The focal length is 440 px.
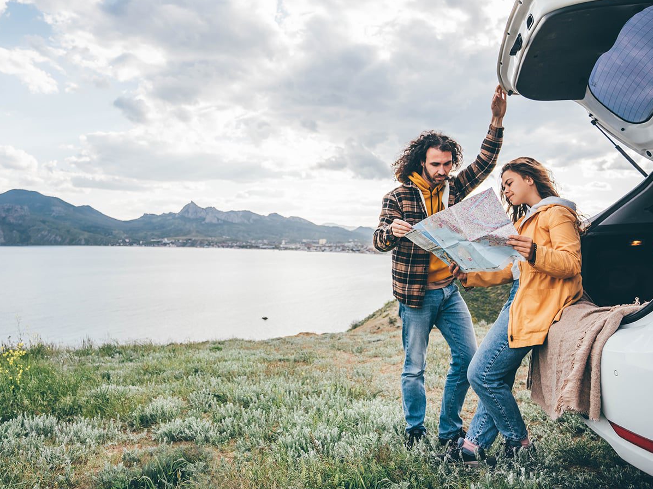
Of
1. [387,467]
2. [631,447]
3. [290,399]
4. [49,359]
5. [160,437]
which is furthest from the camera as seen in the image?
[49,359]

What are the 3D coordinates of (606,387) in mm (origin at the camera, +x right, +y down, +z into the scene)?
(1277, 653, 2200)

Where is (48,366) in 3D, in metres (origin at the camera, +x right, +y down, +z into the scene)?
(-4.61, 2.01, 7.13)

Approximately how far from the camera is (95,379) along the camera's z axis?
21.0ft

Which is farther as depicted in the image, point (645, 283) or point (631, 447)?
point (645, 283)

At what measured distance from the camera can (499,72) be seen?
3356 mm

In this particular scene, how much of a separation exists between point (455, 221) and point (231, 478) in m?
2.37

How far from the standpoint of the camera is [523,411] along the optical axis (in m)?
4.88

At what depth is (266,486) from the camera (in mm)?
3057

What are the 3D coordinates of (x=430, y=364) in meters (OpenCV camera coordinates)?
(1.70, 2.00, 7.77)

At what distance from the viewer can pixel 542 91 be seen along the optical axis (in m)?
3.42

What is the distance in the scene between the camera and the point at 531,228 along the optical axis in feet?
9.60

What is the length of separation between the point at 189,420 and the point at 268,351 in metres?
7.00

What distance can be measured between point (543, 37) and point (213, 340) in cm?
1909

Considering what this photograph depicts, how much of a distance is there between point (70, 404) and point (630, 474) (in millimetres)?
5215

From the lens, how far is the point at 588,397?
7.73 ft

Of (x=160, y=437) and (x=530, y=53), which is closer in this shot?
(x=530, y=53)

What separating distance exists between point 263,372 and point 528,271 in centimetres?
526

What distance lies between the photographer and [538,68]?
10.1ft

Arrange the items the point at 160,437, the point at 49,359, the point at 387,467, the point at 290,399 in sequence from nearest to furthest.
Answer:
the point at 387,467 < the point at 160,437 < the point at 290,399 < the point at 49,359

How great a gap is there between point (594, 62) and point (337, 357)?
824cm

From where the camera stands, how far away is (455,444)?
354cm

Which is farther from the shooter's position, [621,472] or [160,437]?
[160,437]
